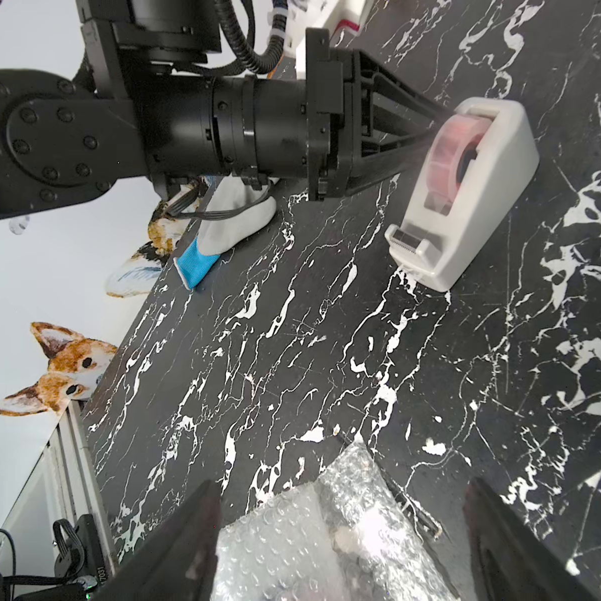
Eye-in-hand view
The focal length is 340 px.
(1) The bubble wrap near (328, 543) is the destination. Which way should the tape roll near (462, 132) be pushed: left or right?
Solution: left
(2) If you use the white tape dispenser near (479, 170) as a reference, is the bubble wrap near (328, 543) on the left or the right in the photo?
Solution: left
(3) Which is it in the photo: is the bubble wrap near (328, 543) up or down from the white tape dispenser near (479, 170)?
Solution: down
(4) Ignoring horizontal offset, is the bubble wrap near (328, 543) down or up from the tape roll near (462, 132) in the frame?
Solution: down
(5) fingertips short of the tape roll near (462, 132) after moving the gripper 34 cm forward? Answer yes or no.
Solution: no
